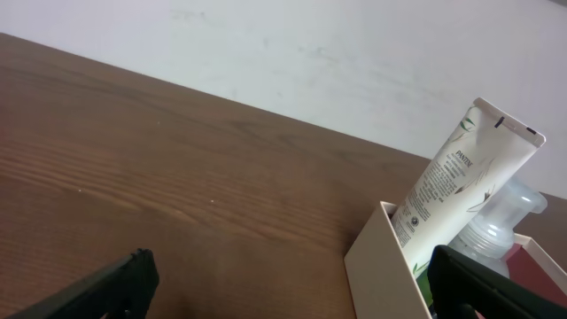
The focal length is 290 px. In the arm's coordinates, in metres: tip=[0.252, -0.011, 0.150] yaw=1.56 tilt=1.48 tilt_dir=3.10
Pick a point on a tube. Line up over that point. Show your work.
Tube: pixel (491, 144)
Spot straight below the gripper: below the image
Error right in the image ≈ 0.147 m
Error up in the image ≈ 0.118 m
Image right, in the arm's axes = (cos(yaw), sin(yaw)) = (cos(1.56), sin(1.56)) = (0.011, 1.000)
Image up, in the arm's axes = (-sin(yaw), cos(yaw)) = (-1.000, 0.011)
Move = error right × image right + error up × image up = 0.147 × (0.011, 1.000) + 0.118 × (-1.000, 0.011) = (-0.116, 0.148) m
New position = tip + move = (0.252, -0.011) + (-0.116, 0.148) = (0.136, 0.137) m
Distance to move = √((-0.116)² + 0.148²) = 0.188 m
Lined up to begin with (within 0.02 m)? 0.188 ≥ 0.02, so no
